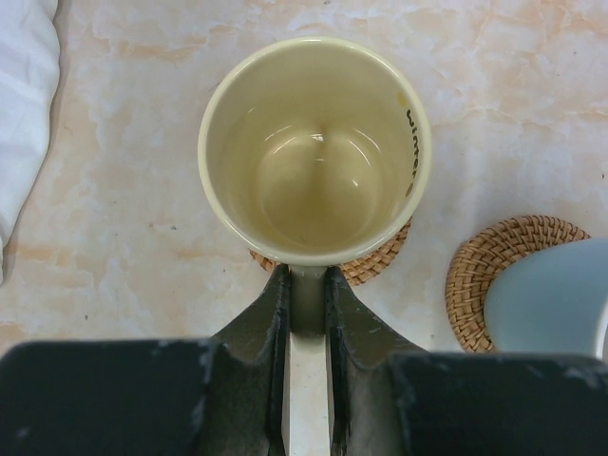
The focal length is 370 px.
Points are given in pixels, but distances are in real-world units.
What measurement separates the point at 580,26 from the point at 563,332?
20.9cm

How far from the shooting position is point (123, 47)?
0.783 feet

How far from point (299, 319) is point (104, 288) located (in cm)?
15.1

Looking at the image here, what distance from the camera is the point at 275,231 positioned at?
15.8 cm

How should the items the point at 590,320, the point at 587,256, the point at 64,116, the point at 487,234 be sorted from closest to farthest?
the point at 590,320 < the point at 587,256 < the point at 487,234 < the point at 64,116

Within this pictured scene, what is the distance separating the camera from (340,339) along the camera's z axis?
79 millimetres

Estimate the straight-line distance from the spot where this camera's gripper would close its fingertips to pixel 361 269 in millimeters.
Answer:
74

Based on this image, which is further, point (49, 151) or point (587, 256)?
point (49, 151)

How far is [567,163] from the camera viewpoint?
0.222 m

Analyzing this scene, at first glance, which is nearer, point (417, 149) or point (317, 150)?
point (417, 149)

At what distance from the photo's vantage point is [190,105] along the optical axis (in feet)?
0.767

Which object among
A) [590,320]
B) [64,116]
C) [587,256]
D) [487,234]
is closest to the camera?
[590,320]

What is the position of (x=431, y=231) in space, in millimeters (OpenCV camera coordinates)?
(73, 2, 221)

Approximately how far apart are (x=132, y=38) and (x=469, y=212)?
9.47 inches

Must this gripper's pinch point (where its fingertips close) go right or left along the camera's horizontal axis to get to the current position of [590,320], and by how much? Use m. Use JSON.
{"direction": "right", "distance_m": 0.085}

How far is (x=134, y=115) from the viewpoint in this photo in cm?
23.5

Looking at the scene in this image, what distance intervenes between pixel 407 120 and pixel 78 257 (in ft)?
0.694

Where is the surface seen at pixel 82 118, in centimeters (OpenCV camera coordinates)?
(-14.6, -7.1, 23.6)

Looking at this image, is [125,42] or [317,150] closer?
[317,150]

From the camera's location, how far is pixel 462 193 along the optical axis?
0.731 feet

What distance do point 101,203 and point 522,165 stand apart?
26.0 cm

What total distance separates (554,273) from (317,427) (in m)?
0.152

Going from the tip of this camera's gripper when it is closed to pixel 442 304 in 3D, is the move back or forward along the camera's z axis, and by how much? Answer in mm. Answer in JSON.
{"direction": "forward", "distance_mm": 69}

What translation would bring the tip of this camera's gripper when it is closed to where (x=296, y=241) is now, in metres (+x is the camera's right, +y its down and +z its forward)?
(-0.006, -0.013, 0.011)

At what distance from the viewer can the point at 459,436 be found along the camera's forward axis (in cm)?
2.9

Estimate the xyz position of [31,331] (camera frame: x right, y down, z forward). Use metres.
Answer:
(-0.171, 0.063, 0.226)

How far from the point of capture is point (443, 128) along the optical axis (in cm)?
22.6
